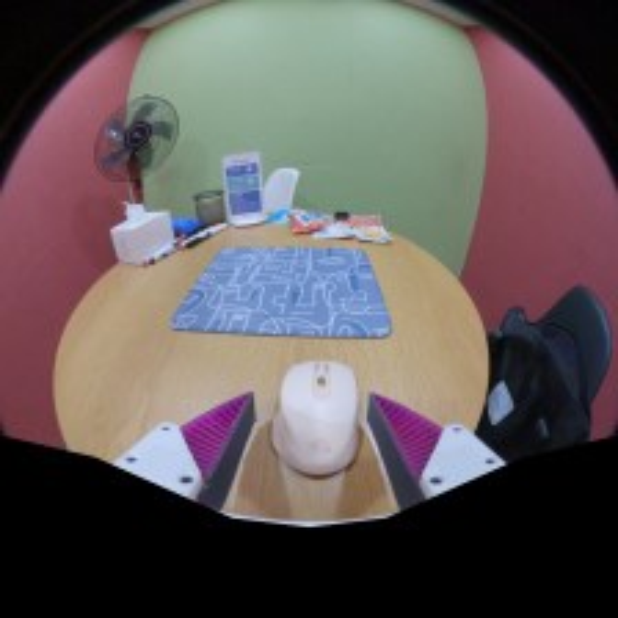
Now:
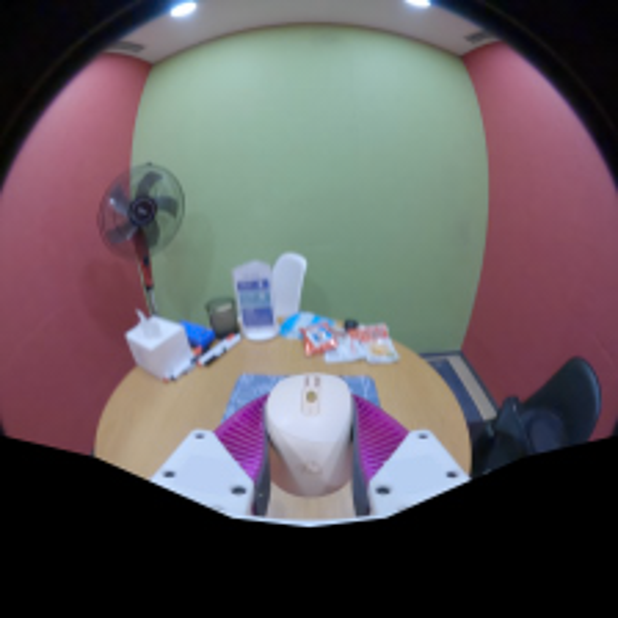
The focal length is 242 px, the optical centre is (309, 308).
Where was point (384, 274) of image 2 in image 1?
[380, 195]
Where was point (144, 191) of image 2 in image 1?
[140, 118]
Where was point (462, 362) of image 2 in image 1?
hidden
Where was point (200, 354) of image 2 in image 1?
[183, 239]
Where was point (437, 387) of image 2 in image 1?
[436, 267]
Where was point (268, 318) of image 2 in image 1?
[256, 204]
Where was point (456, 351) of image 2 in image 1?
hidden
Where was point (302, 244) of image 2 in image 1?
[295, 162]
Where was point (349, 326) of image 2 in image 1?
[340, 216]
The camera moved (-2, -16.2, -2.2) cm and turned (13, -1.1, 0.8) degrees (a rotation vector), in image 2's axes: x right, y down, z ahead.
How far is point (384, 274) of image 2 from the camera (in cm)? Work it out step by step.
In image 1: (380, 195)
Lens distortion: too large to triangulate
Estimated depth ≈ 141.5 cm
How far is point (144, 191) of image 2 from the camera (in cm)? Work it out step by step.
In image 1: (140, 118)
Lens distortion: too large to triangulate
Estimated depth ≈ 78.2 cm
